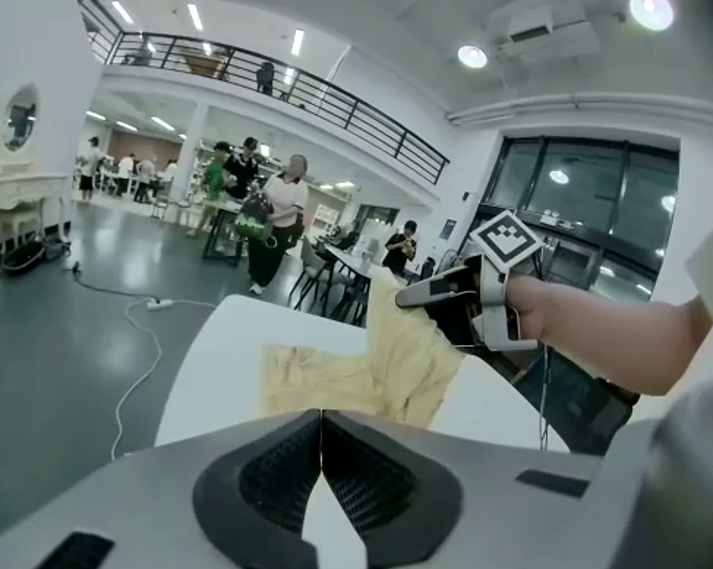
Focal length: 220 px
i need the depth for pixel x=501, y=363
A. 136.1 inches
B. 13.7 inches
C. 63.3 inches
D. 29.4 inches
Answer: A
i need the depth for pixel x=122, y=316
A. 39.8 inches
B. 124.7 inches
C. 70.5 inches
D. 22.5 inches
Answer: A
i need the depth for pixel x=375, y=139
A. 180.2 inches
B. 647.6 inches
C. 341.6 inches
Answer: A
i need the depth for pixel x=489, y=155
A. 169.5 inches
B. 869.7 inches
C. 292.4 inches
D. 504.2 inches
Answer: A
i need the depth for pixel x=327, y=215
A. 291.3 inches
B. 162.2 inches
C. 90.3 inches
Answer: A
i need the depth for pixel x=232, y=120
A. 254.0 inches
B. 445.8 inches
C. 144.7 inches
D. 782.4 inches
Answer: C
